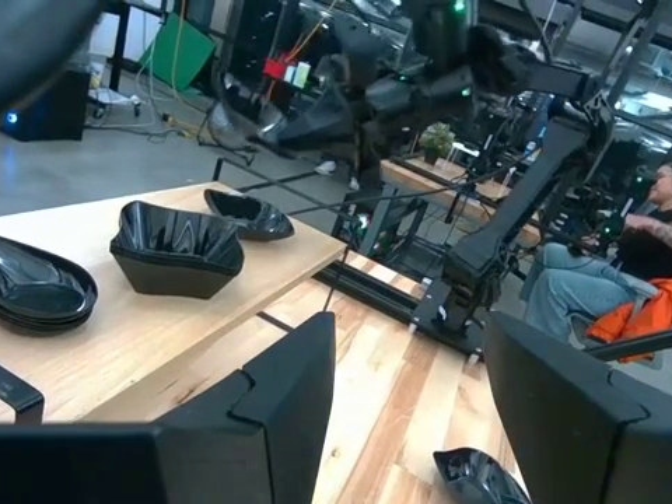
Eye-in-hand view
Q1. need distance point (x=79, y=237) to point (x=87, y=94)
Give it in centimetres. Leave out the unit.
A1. 349.4

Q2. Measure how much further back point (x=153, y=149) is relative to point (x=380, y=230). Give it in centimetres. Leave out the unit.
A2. 140.1

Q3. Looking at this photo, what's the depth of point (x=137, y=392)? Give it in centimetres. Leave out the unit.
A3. 26.6

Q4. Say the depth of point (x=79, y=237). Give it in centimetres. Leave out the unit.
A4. 38.1

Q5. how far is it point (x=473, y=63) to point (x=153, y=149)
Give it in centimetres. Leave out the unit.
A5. 367.4

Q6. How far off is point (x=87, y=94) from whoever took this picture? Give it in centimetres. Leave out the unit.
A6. 332.2

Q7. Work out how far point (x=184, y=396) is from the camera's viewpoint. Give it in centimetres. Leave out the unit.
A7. 46.2

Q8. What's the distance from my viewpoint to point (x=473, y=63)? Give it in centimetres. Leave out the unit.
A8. 47.1

